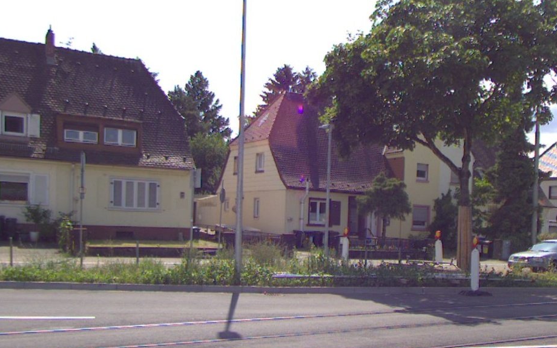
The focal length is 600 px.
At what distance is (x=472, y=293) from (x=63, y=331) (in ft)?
33.7

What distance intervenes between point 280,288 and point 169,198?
1585cm

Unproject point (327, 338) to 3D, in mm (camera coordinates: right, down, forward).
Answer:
(706, 2266, 8350)

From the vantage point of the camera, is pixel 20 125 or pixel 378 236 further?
pixel 378 236

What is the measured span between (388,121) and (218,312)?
11663 millimetres

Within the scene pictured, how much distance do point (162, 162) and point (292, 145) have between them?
865 centimetres

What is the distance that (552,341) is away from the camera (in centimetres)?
867

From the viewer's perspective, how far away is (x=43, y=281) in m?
13.7

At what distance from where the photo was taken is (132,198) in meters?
29.0

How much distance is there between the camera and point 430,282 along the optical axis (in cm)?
1615

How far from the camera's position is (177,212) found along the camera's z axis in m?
29.9

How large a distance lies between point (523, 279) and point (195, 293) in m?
9.89

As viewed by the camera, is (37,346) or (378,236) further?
(378,236)

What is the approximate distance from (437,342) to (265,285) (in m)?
7.08

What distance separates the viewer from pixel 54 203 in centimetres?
2748

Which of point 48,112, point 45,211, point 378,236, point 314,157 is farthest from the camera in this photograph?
point 314,157

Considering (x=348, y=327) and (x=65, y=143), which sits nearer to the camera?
(x=348, y=327)

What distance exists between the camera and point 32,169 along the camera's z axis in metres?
27.2

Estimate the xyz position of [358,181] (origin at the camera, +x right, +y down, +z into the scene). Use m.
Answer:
(4.74, 0.47, 35.29)

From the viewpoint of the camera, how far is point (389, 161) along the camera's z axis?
38.0 metres

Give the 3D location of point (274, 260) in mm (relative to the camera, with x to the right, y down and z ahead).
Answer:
(-101, 2403, 17003)

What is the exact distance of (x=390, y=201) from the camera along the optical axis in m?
32.1

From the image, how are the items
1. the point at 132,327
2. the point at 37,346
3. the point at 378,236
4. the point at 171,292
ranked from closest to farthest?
the point at 37,346 → the point at 132,327 → the point at 171,292 → the point at 378,236
